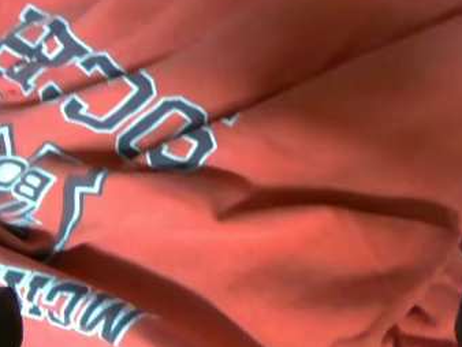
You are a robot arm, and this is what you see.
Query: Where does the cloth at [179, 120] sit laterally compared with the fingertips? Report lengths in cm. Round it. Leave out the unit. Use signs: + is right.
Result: -3
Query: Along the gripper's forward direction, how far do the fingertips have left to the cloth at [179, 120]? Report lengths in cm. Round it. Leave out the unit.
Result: 15
